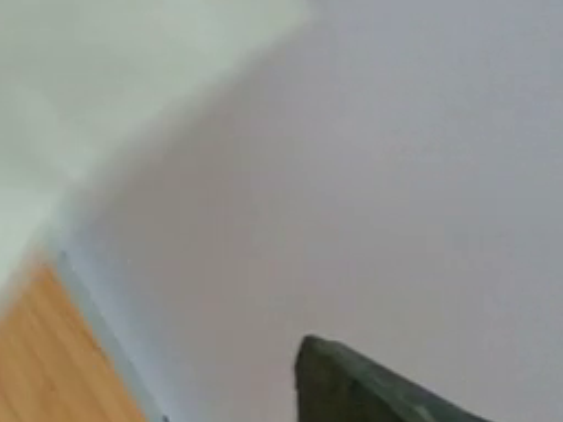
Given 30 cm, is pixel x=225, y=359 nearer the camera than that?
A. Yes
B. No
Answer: B
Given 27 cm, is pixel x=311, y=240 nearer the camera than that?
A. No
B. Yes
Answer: A
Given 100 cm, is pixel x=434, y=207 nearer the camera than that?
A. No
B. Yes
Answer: B
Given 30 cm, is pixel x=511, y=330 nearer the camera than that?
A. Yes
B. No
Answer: B
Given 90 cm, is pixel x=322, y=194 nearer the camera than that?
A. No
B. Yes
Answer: B
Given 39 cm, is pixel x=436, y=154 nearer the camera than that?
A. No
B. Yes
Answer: A
